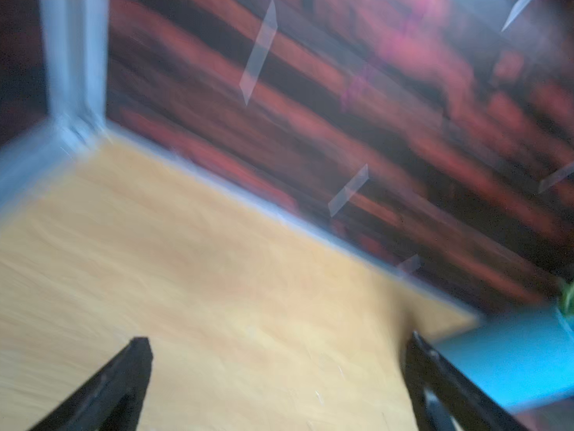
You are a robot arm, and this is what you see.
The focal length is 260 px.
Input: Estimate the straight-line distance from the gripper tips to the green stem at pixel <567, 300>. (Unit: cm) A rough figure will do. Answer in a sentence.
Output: Right now, the green stem at pixel <567, 300> is 38 centimeters from the gripper tips.
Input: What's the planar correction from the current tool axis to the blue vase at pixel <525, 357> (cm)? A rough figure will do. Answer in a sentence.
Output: In the gripper frame, pointing the fingers straight at the blue vase at pixel <525, 357> calls for a shift of 28 centimeters to the right and 19 centimeters down.
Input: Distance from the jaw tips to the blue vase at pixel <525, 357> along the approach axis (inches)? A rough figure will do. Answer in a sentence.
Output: Along the gripper's pointing direction, the blue vase at pixel <525, 357> lies ahead of the fingertips by 5 inches.
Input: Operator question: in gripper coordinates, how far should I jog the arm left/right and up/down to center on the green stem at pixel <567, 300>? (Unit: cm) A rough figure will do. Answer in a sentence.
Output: To center the green stem at pixel <567, 300> on the tool axis, the gripper moves 32 centimeters to the right and 13 centimeters down.
